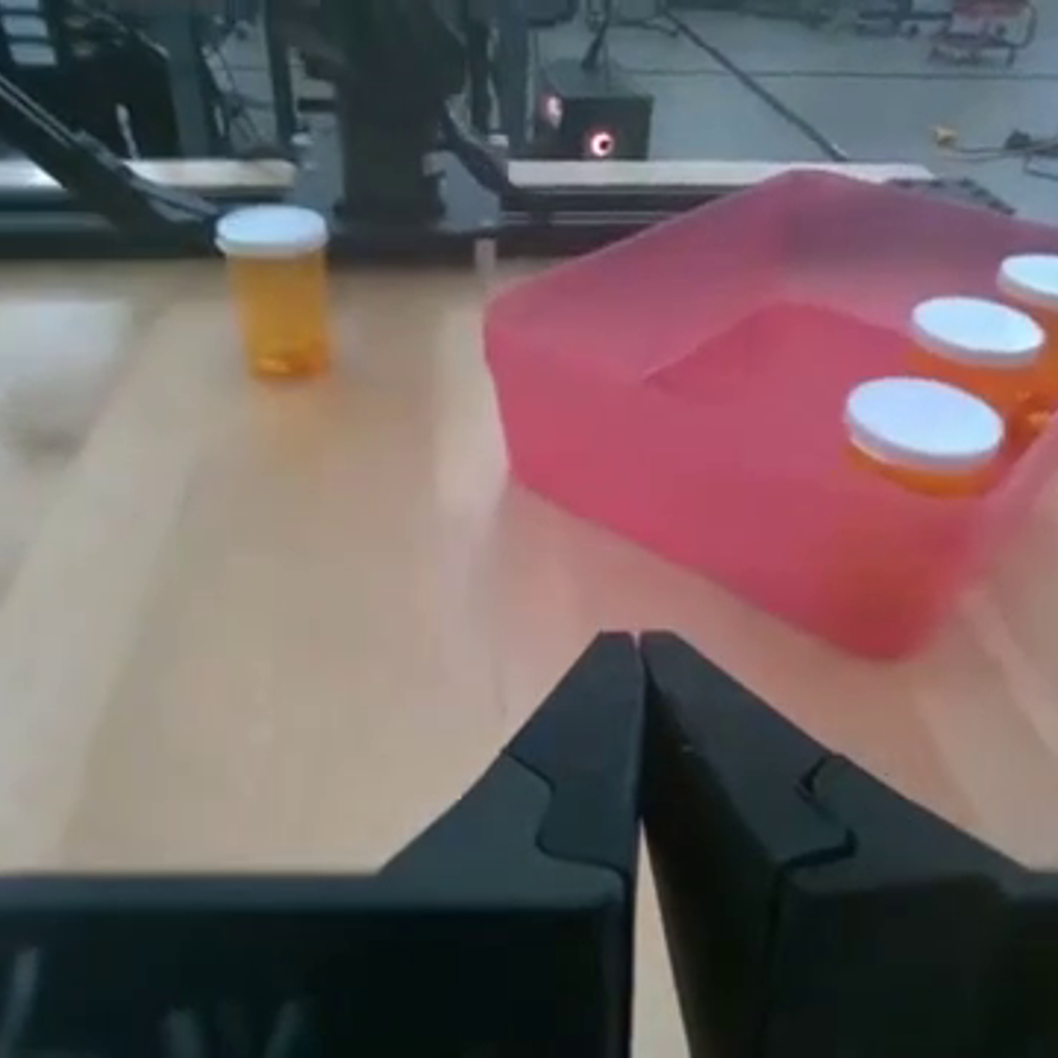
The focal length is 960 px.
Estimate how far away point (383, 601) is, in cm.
31.9
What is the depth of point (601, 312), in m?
0.398
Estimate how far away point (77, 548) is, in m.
0.335
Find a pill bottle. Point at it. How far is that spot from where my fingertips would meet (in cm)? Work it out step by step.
Where the fingertips would meet: at (645, 690), depth ≈ 10.9 cm
Pill bottle: at (271, 236), depth ≈ 40.8 cm
Ahead = object depth - fingertip depth = 40.8 - 10.9 = 29.9 cm
Right of the fingertips ≈ -13.1 cm
Down from the fingertips ≈ -14.4 cm
Distance = √(ahead² + right² + down²) = √(29.9² + (-13.1)² + (-14.4)²) = 35.7 cm
